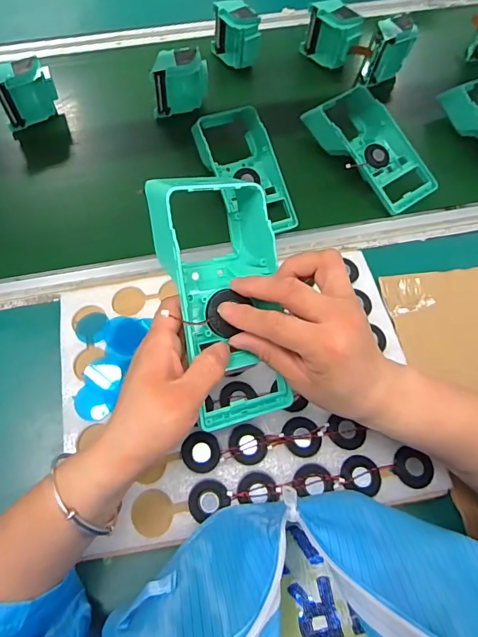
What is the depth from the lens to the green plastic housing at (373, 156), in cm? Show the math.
Edges: (332, 98), (410, 207)
True size across the view ≈ 17.4 cm
Size in the image = √((410 - 332)² + (207 - 98)²) = 134 px
Focal length ≈ 420 px
Distance from the camera = focal length · true size / size in the image = 420 · 17.4 / 134 = 54.5 cm
